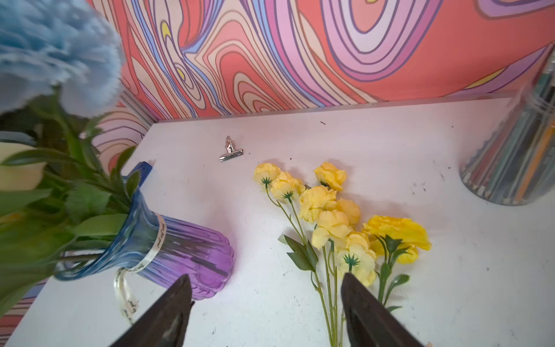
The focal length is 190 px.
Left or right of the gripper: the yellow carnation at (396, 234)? right
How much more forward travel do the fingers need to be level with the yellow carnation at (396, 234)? 13.3 centimeters
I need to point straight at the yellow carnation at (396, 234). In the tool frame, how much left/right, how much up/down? right by 16.5 centimeters, down by 9.2 centimeters
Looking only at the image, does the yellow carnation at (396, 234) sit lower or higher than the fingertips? higher
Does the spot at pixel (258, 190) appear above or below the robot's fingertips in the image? above
